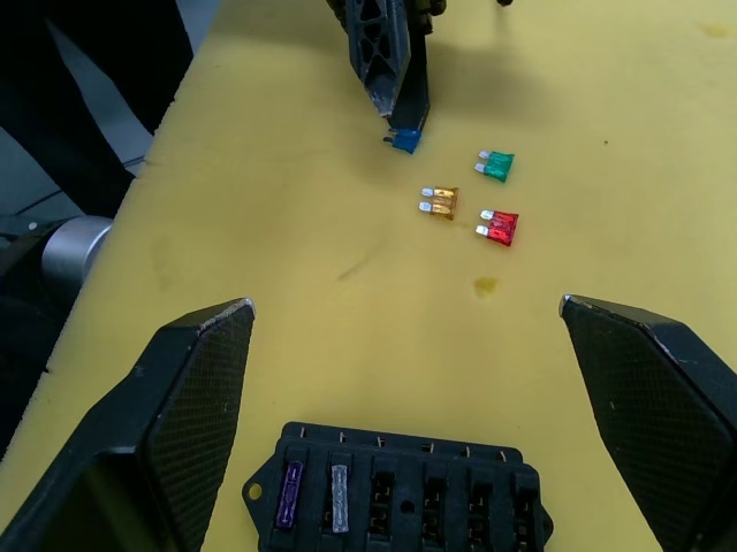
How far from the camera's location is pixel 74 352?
200mm

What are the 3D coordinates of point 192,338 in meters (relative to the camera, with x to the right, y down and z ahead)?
(-0.028, 0.010, 0.072)

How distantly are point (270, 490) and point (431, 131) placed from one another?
0.660 ft

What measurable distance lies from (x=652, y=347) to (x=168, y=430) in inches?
2.89

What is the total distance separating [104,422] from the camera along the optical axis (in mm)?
59

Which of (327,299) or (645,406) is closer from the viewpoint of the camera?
(645,406)

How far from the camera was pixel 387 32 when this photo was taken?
0.205m

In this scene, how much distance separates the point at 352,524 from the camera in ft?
0.461

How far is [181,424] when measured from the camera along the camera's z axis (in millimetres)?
64

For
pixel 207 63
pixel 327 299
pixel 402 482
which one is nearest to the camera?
pixel 402 482

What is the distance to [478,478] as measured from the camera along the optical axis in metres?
0.148

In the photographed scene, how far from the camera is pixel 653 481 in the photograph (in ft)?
0.234

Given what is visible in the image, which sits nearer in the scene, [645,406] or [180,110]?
[645,406]

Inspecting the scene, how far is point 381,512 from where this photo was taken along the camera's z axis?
144mm

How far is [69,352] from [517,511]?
0.638ft

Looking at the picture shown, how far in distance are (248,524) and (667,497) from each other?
15.6cm

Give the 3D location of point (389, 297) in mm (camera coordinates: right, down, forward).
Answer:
(10, 10, 211)

